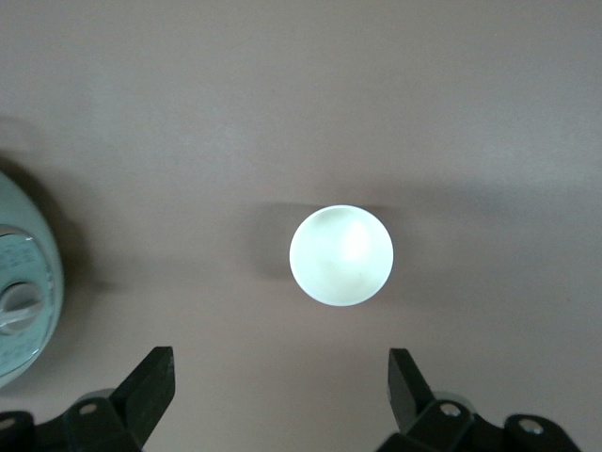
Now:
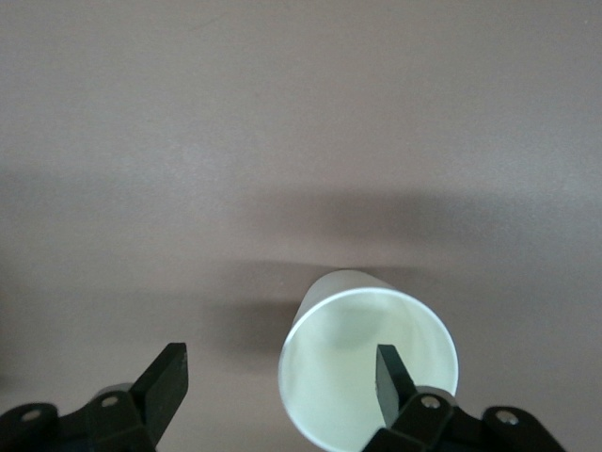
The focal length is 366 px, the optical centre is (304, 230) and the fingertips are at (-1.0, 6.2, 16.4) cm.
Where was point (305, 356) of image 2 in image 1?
[306, 256]
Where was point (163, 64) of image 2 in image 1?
[211, 72]
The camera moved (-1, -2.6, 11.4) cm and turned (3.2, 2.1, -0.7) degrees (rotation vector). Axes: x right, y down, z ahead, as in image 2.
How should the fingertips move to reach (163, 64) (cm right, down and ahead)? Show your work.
In image 1: (211, 72)
Lens distortion: small
Corrected for the turn = (211, 72) rotated by (-3.2, -2.1, 0.7) degrees = (201, 93)
Parallax in x = 201 - 163 = 38 px
Pixels from centre = 201 - 304 = -103 px
Depth = (focal length · move right - pixels from centre · move ahead) / parallax = (366 · (-1) - (-103) · 11.4) / 38 = (-366 - (-1174.2)) / 38 = 808.2 / 38 = 21.3 cm
Right of the camera = (x - centre x) · depth / focal length = (163 - 304) · 21.3 / 366 = -8.2 cm
Down from the camera = (y - centre y) · depth / focal length = (64 - 230) · 21.3 / 366 = -9.7 cm
From the fingertips = (right, down, depth) - fingertips = (-8.2, -9.7, 21.3) - (-1.0, 6.2, 16.4) = (-7.2, -15.9, 4.9) cm
Would closing now pinch that exact spot? no
